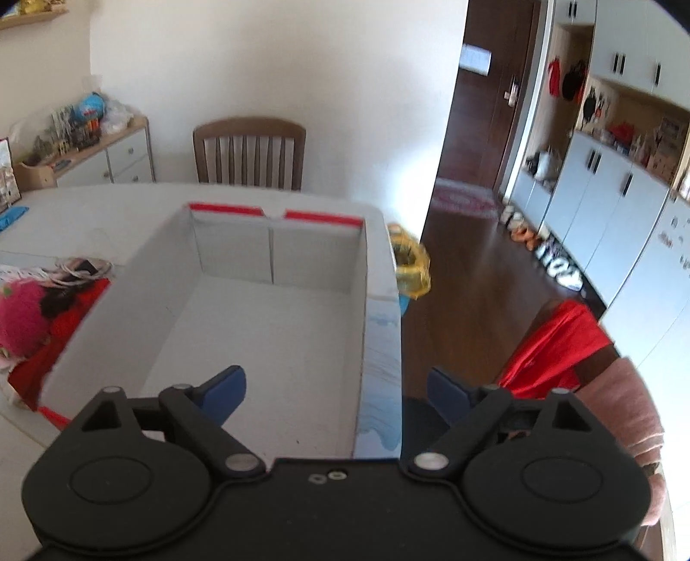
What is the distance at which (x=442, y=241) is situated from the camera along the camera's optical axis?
199.4cm

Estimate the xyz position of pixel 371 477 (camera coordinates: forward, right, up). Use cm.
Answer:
(5.3, 0.6, -3.4)

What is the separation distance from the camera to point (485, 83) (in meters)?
2.13

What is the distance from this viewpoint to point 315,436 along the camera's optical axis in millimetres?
259

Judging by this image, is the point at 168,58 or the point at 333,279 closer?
the point at 333,279

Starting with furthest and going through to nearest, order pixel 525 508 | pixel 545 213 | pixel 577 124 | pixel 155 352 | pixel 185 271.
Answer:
pixel 545 213 → pixel 577 124 → pixel 185 271 → pixel 155 352 → pixel 525 508

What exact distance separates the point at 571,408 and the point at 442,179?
3.02 metres

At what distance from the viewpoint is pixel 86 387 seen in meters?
0.19

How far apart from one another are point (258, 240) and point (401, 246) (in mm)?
1082

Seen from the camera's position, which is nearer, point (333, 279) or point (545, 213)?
point (333, 279)

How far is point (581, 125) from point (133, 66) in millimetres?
2703

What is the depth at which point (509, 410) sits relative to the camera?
0.253 feet

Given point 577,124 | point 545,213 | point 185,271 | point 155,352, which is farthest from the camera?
point 545,213

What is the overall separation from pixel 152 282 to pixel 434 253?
1.79 meters

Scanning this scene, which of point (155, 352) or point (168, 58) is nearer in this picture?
point (155, 352)

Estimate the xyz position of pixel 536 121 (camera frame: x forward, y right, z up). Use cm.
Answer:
(208.0, 171.0, 150.2)

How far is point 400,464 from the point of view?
57 millimetres

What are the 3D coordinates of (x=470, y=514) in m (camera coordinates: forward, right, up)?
(0.041, 0.022, -0.036)

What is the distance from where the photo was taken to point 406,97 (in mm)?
1036

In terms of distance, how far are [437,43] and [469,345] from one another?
4.159 feet

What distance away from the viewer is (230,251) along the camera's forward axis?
38.2cm

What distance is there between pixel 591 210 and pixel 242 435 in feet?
7.16

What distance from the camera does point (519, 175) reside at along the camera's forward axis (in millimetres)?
2401
